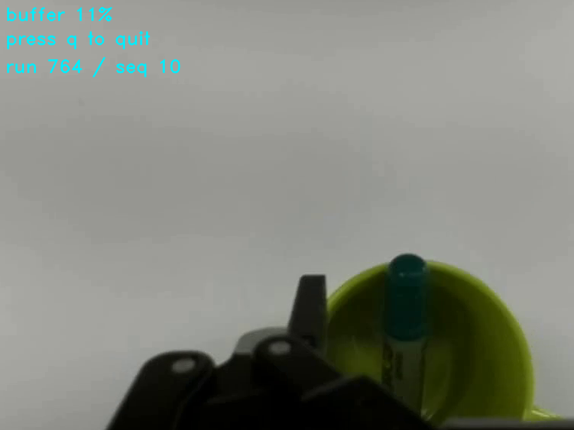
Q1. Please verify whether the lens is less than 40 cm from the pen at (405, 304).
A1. Yes

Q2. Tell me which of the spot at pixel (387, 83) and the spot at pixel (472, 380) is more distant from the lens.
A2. The spot at pixel (387, 83)

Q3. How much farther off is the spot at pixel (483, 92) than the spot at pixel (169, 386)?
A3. Approx. 21.1 cm

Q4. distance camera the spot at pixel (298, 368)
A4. Approx. 11.1 cm

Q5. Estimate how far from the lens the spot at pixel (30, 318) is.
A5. Approx. 29.0 cm

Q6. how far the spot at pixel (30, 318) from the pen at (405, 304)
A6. Approx. 19.0 cm

